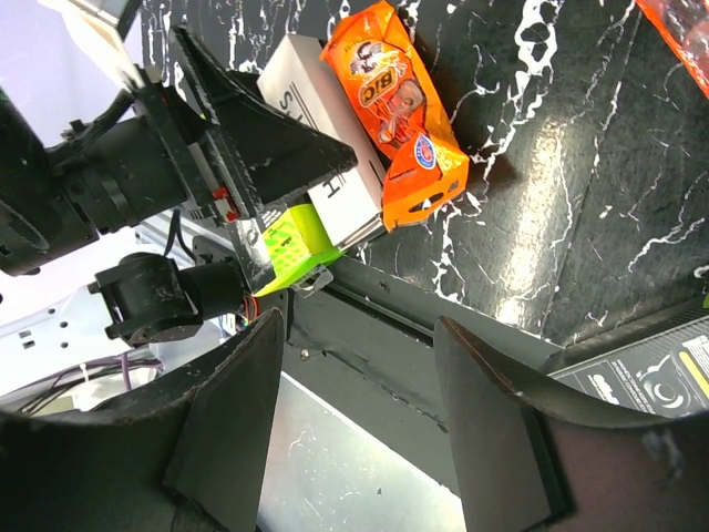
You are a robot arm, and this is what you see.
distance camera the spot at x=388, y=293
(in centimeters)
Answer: That's 39.2 cm.
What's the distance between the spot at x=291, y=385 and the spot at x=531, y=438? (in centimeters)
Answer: It's about 44.7 cm.
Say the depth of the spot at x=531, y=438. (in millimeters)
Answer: 66 mm.
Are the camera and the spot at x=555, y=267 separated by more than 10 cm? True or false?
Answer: True
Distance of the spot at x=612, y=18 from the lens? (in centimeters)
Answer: Roughly 22.4 cm.
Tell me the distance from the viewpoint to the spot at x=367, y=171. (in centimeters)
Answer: Roughly 32.8 cm from the viewpoint.
